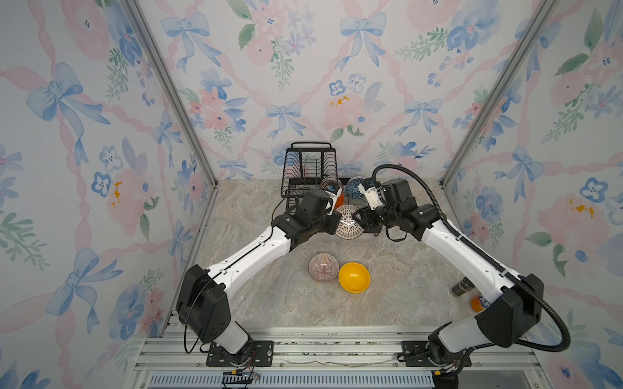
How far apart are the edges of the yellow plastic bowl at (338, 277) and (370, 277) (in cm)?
11.4
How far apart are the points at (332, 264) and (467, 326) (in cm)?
46.5
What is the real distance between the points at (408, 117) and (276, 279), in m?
0.84
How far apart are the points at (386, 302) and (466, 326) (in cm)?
33.0
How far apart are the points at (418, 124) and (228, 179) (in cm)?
93.3
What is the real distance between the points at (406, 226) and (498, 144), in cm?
67.3
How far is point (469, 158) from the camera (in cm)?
109.9
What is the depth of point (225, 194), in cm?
118.3
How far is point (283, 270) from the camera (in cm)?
93.2
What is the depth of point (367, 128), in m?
1.04
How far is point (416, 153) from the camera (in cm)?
114.3
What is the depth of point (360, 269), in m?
0.88
